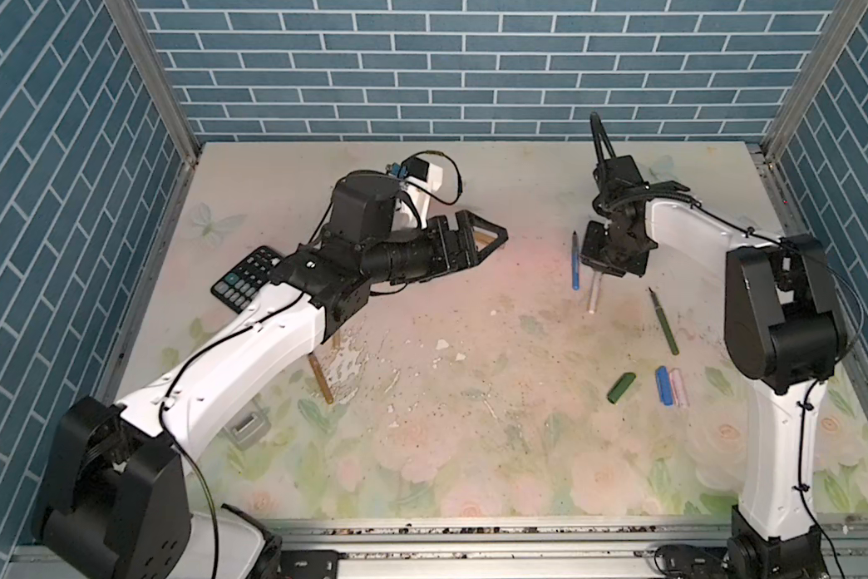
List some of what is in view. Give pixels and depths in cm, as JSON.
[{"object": "green pen cap", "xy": [628, 379], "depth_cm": 92.3}]
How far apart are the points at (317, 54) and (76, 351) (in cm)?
60.8
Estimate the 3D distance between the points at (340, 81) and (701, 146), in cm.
73.2
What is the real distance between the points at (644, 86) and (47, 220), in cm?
100.3
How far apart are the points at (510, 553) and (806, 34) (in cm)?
96.2
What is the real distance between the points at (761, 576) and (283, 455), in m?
0.608
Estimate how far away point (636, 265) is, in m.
0.943
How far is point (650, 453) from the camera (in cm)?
86.1
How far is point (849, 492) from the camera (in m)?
0.826
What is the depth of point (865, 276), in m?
1.006
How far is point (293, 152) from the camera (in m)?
1.232
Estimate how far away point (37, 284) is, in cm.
82.2
